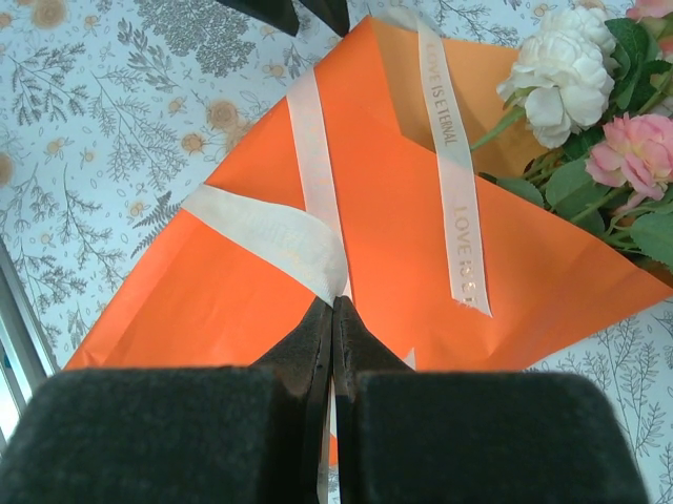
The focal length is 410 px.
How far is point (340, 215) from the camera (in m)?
0.321
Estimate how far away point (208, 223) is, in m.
0.318
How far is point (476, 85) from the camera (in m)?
0.365
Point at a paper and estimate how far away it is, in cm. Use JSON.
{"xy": [400, 242], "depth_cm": 30.3}
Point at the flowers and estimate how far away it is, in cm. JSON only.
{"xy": [568, 63], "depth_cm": 27.9}
